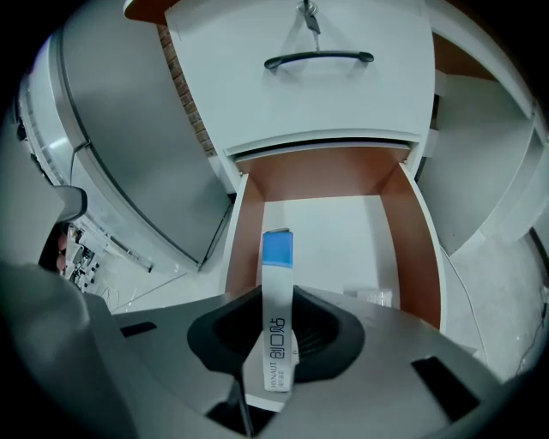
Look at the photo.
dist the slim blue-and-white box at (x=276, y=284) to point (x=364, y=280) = 174 mm
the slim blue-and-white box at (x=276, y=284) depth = 92 mm
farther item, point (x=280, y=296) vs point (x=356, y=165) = point (x=356, y=165)
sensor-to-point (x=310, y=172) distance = 209 mm
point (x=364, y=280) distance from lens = 177 mm
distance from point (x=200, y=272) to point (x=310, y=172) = 613 mm
